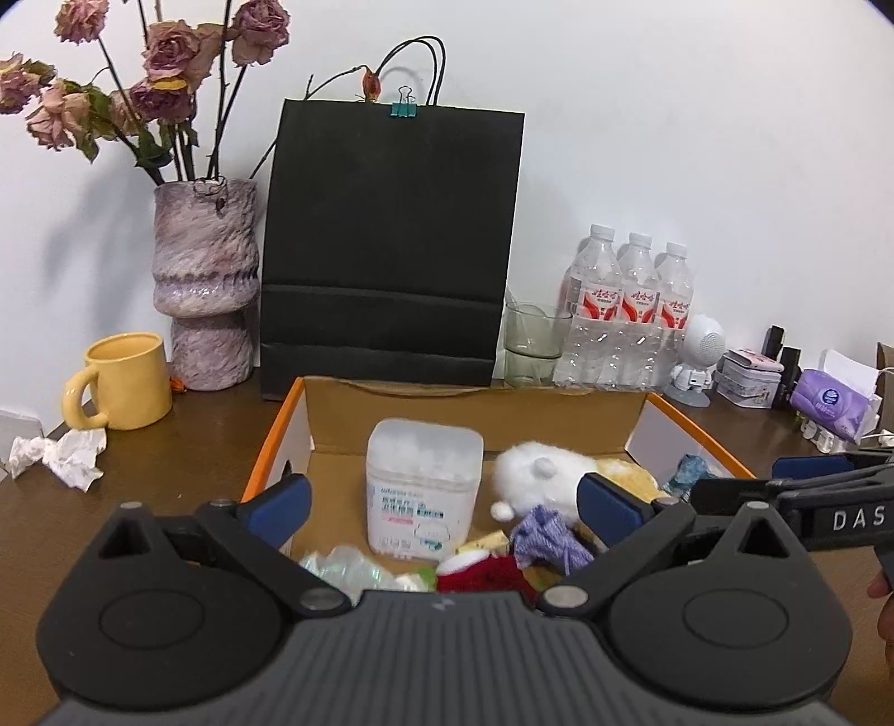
the cotton-swab tub width - 2.5 in
straight-line distance the mug at pixel (128,380) to the black bag at pixel (391,246) - 11.8 in
the cotton-swab tub depth estimate - 8.9 in
